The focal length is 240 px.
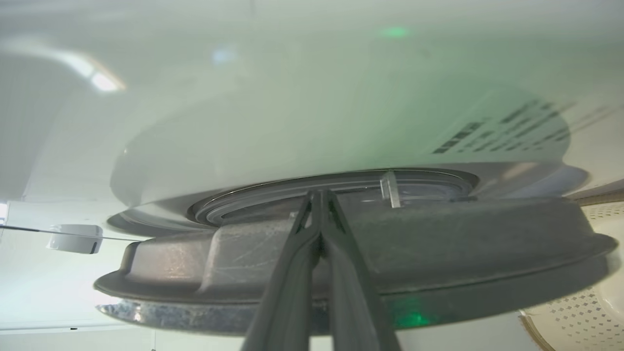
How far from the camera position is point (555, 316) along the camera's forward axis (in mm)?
315
